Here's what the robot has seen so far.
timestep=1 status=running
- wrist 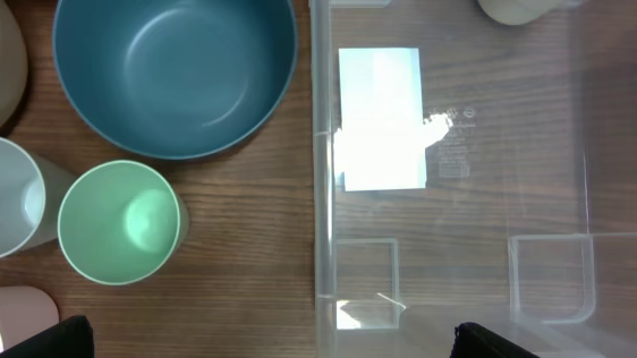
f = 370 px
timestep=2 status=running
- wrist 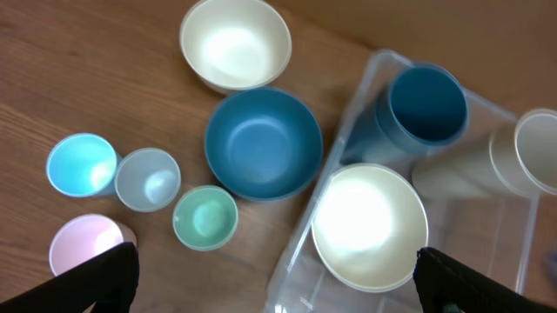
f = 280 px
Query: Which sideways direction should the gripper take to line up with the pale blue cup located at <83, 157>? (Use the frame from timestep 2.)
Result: left
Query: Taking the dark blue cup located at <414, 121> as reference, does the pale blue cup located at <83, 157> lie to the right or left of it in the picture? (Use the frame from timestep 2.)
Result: left
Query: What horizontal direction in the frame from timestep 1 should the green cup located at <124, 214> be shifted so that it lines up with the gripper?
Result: right
